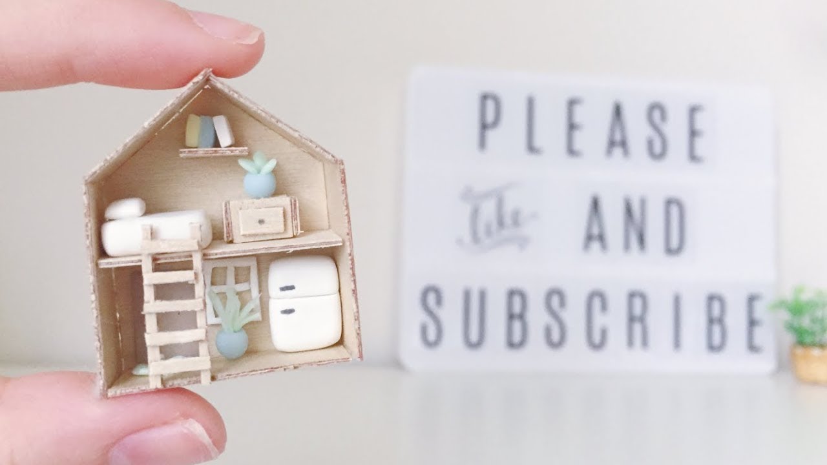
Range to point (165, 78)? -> 13 centimeters
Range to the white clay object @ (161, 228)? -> 12 centimeters
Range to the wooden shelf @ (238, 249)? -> 12 centimeters
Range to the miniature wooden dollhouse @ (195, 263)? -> 12 centimeters
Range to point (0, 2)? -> 12 centimeters
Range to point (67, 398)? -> 12 centimeters
